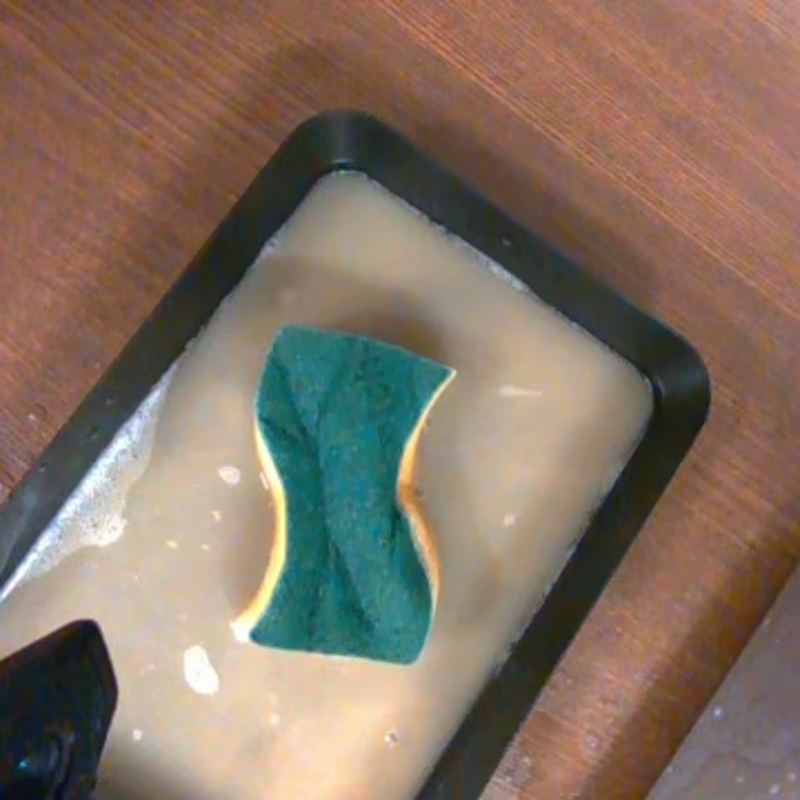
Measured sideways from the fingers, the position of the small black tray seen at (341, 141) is 2.0 inches left.
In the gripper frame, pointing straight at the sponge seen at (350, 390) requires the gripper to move down.
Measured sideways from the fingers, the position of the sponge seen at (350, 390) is 1.7 inches left.
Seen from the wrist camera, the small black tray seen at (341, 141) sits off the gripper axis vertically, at 1.6 inches up.
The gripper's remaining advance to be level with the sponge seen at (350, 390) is 6.5 inches.
